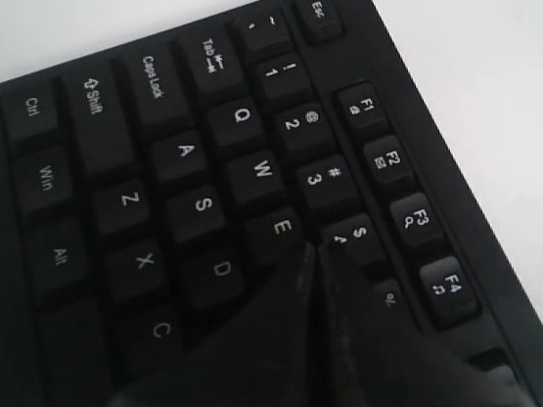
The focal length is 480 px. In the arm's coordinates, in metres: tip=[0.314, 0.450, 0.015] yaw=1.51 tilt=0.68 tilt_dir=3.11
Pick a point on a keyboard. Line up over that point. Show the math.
Keyboard: pixel (169, 159)
Spot straight below the gripper: (315, 305)
Error right in the picture ≈ -0.044 m
Error up in the picture ≈ 0.042 m
Picture right, in the arm's axes = (cos(yaw), sin(yaw)) = (cos(1.51), sin(1.51)) = (0.061, 0.998)
Picture up, in the arm's axes = (-sin(yaw), cos(yaw)) = (-0.998, 0.061)
Move = error right × picture right + error up × picture up = -0.044 × (0.061, 0.998) + 0.042 × (-0.998, 0.061) = (-0.045, -0.041) m
Target = tip + move = (0.314, 0.450) + (-0.045, -0.041) = (0.269, 0.409) m
Distance to move = √((-0.045)² + (-0.041)²) = 0.061 m
Lined up before the move (within 0.02 m)? 0.061 ≥ 0.02, so no
